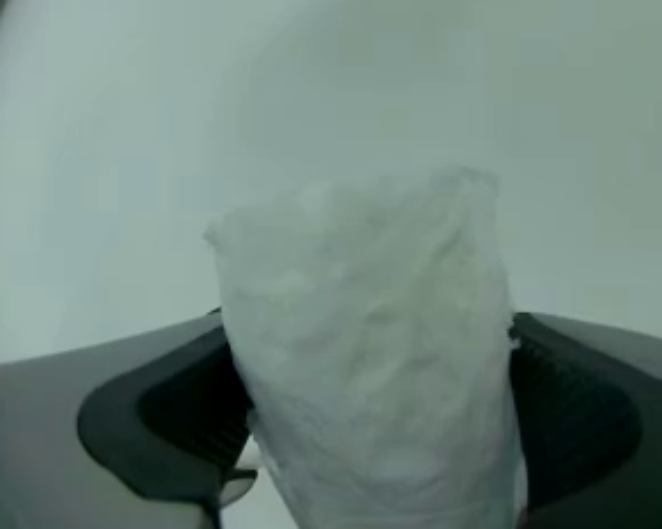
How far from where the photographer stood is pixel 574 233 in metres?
0.19

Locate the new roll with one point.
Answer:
(380, 402)

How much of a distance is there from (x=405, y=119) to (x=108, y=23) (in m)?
0.50

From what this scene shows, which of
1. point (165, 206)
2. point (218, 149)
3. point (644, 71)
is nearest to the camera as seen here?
point (644, 71)

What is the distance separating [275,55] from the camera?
0.853 feet

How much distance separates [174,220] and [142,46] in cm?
22.9

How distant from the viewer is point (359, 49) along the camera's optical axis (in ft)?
0.73

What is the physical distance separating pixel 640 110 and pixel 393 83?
0.562 ft

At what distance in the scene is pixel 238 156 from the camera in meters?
0.30

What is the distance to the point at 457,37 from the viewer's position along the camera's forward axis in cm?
18.8

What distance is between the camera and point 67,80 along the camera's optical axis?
47.3cm

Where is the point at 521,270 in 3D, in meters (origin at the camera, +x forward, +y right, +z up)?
(0.211, 0.123, -0.010)

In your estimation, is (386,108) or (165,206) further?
(165,206)

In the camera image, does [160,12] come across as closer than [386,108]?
No

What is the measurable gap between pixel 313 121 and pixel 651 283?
269 mm

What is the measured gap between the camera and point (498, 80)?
185mm

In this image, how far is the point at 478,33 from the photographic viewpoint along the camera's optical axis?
0.594 feet

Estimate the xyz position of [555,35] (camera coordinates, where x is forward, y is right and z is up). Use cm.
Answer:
(15.8, 14.7, 13.9)
